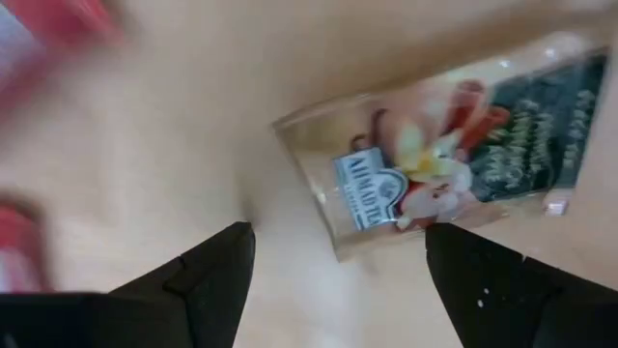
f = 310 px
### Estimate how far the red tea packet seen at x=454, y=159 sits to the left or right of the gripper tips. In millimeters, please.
right: 30

